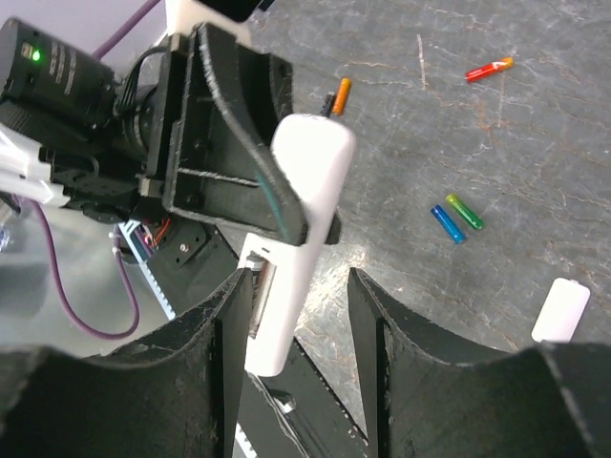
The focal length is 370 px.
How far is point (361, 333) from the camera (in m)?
0.12
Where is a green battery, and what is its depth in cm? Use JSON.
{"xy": [459, 205], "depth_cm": 36.1}
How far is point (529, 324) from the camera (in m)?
0.33
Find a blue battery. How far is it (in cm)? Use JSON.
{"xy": [449, 224], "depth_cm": 36.2}
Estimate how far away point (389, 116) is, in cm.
41.7
